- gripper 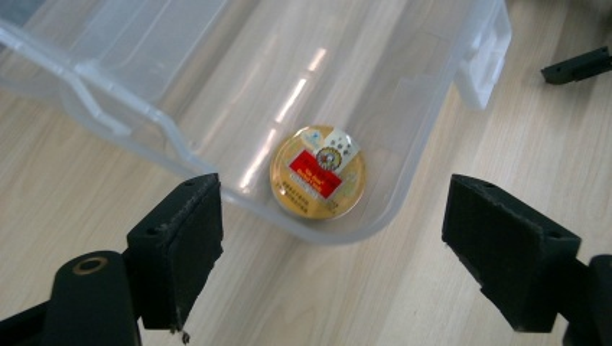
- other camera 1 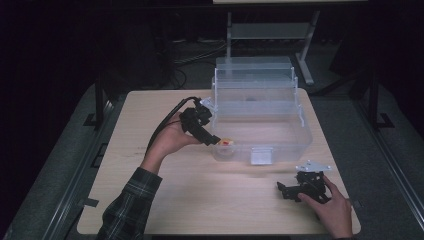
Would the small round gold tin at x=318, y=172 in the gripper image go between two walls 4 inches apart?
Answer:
Yes.
